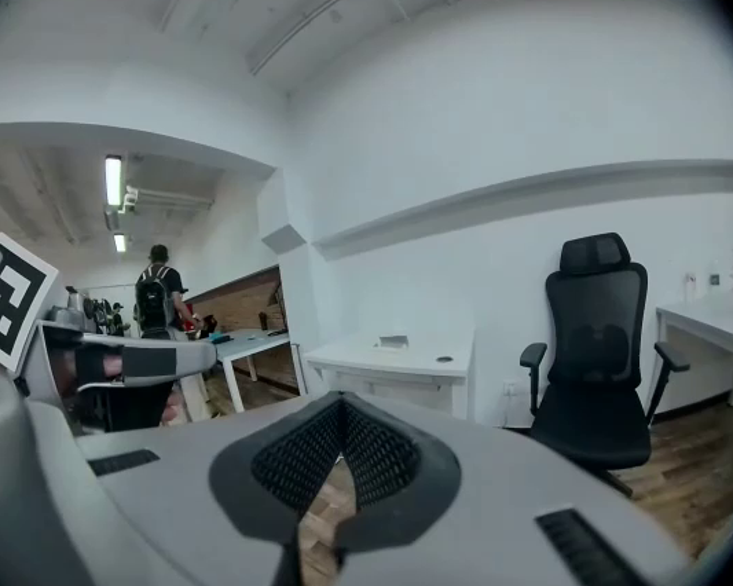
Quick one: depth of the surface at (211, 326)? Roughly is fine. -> The camera is 272 cm from the surface at (211, 326).
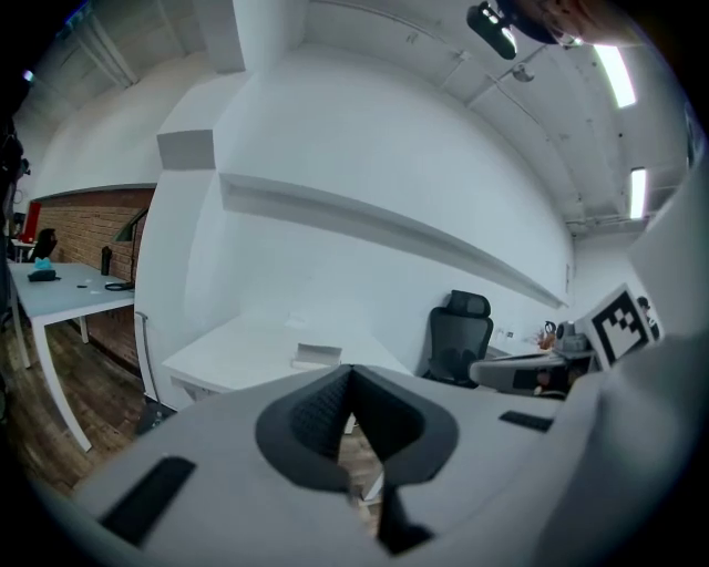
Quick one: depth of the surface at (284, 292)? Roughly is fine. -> The camera is 88 cm from the surface at (284, 292).
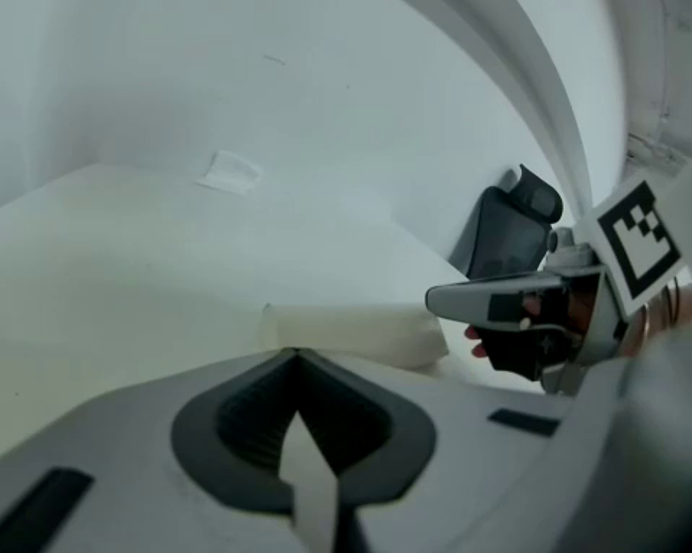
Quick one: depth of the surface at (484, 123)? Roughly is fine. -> The camera is 59 cm from the surface at (484, 123).
